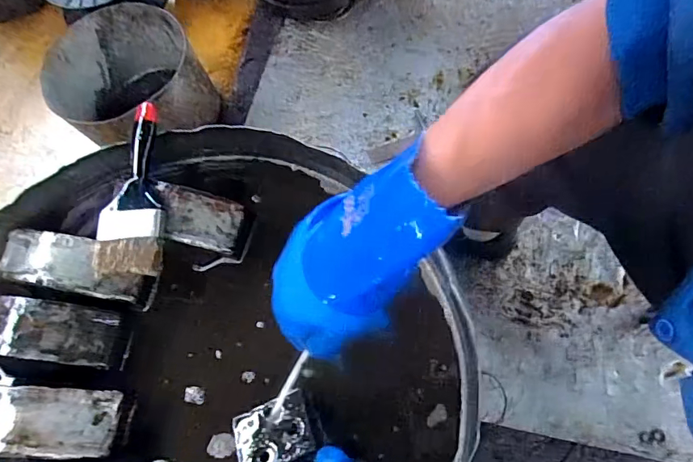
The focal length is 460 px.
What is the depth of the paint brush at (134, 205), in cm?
50.4
